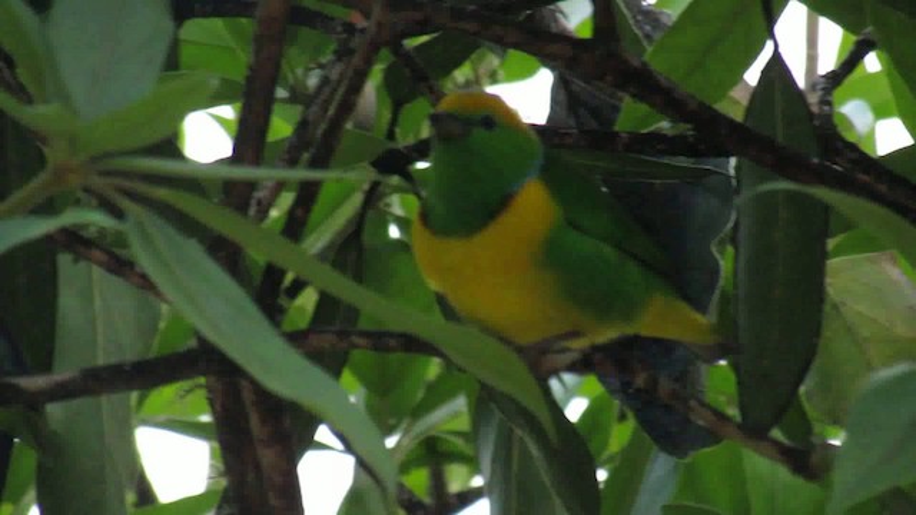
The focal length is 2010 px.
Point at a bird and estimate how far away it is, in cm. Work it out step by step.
Pixel: (540, 243)
Edge pixels: (431, 126), (714, 441)
Span in pixels = √((714 - 431)² + (441 - 126)²) = 423 px
True span ≈ 10.5 cm
Depth = focal length · true span / span in pixels = 2010 · 10.5 / 423 = 49.9 cm
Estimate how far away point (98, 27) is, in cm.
34.7
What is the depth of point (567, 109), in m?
0.49
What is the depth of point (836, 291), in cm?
46.1
